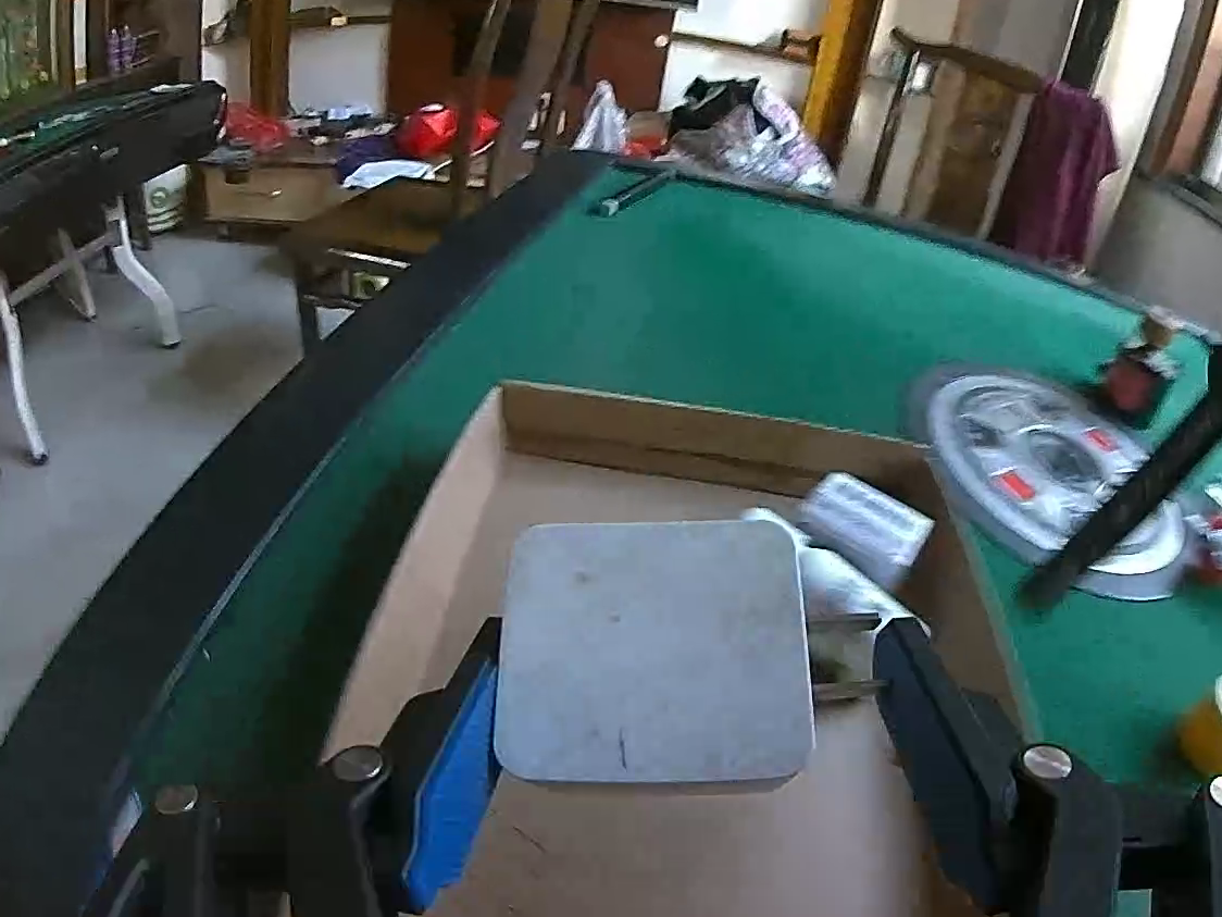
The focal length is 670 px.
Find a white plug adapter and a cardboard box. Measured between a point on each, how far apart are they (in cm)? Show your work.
White plug adapter: pixel (651, 658), depth ≈ 10.1 cm
Cardboard box: pixel (706, 441), depth ≈ 29.6 cm
Difference in the image plane ≈ 3.9 cm
Depth difference = 29.6 − 10.1 = 19.5 cm
Straight-line distance = √(difference in the image plane² + depth difference²) = √(3.9² + 19.5²) = 19.9 cm
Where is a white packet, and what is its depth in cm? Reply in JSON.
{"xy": [863, 522], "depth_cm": 25.4}
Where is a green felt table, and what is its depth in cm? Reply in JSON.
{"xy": [760, 299], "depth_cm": 48.4}
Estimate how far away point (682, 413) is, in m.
0.290
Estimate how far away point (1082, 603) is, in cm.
29.2
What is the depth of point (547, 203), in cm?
56.4
